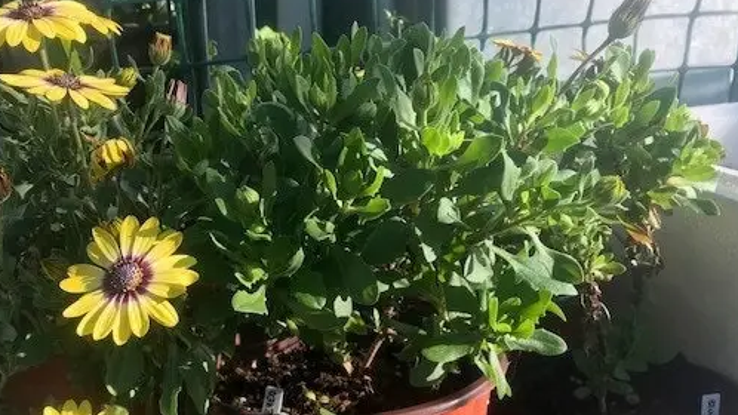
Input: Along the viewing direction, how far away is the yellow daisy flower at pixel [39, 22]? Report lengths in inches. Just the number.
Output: 31.9
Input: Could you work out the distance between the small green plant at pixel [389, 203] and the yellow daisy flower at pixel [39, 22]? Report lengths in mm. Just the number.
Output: 202
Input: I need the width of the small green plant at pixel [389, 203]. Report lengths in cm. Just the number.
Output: 23.0
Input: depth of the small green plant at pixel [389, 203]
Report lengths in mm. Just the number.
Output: 799
